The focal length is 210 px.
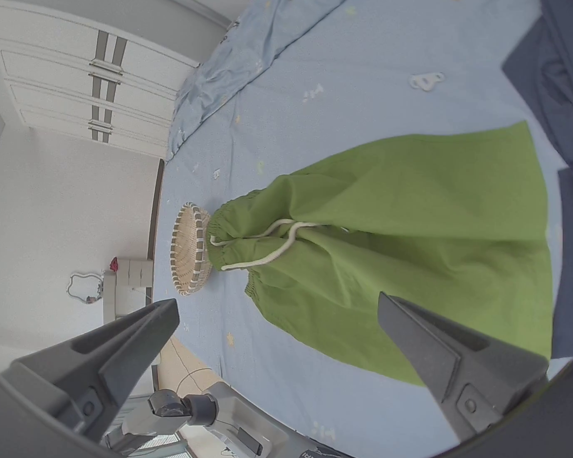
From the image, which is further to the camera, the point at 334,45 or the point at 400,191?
the point at 334,45

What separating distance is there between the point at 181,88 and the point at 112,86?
58.2 centimetres

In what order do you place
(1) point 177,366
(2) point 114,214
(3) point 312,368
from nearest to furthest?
(3) point 312,368
(1) point 177,366
(2) point 114,214

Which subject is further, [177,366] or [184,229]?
[177,366]

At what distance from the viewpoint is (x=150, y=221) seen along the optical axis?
309.3 cm

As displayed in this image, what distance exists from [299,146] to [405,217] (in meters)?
0.261

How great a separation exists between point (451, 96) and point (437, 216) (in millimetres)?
168

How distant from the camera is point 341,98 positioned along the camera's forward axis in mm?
335

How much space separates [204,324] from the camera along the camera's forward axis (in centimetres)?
62.0

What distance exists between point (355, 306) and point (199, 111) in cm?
90.4

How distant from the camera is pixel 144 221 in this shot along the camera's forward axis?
3024 millimetres

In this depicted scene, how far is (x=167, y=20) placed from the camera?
0.815 metres

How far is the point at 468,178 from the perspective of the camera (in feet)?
0.603

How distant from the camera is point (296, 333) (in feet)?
1.155

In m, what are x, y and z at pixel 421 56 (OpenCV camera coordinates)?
(0.211, -0.248, 0.228)

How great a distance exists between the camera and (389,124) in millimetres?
274

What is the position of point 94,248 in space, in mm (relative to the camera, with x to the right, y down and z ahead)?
(-2794, 386, 2470)

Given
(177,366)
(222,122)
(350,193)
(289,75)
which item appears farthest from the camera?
(177,366)

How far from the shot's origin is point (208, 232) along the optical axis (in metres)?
0.380

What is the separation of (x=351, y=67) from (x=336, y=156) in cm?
17.9

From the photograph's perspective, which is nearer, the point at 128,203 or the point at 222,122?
the point at 222,122

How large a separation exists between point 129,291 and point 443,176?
3.766 m

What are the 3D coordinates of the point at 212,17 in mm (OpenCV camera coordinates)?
(-510, -1479, 1013)
